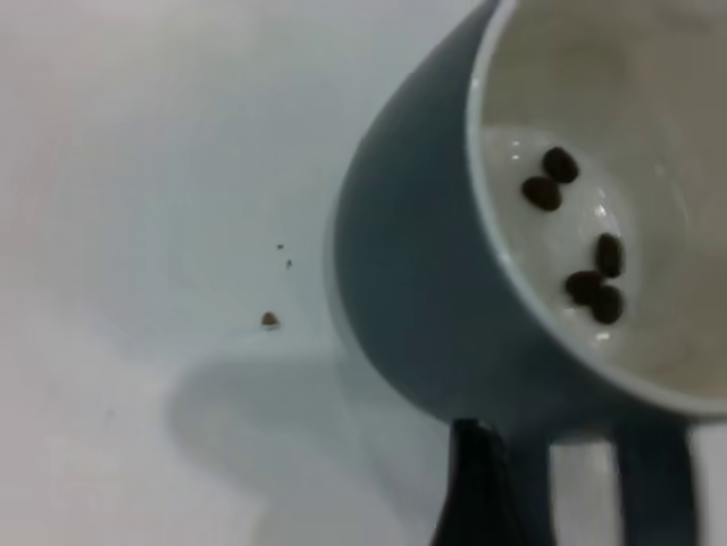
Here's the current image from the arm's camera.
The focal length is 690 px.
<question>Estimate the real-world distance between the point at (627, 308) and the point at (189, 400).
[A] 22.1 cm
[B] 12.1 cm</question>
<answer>B</answer>
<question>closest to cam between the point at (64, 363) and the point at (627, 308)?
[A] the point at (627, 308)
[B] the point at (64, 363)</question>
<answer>B</answer>
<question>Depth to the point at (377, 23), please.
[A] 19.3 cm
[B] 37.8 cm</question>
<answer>A</answer>
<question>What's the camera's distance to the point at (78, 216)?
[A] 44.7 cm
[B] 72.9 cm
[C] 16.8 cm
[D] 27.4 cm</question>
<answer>C</answer>
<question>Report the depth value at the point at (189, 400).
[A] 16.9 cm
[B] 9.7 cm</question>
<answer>A</answer>
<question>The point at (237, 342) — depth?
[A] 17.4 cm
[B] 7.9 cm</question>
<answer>A</answer>
